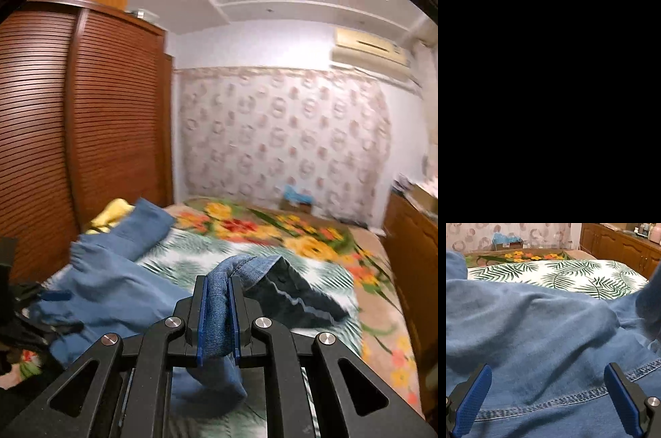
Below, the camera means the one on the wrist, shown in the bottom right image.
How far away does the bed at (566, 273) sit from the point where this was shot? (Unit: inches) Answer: Looks like 16 inches.
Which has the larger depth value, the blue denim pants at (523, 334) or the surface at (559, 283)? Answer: Probably the surface at (559, 283).
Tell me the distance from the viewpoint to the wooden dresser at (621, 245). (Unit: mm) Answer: About 1488 millimetres.
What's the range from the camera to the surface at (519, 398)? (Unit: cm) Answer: I'd estimate 15 centimetres.
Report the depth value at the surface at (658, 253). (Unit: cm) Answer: 115 centimetres.
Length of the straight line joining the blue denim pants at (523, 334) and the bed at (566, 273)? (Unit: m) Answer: About 0.27 metres.
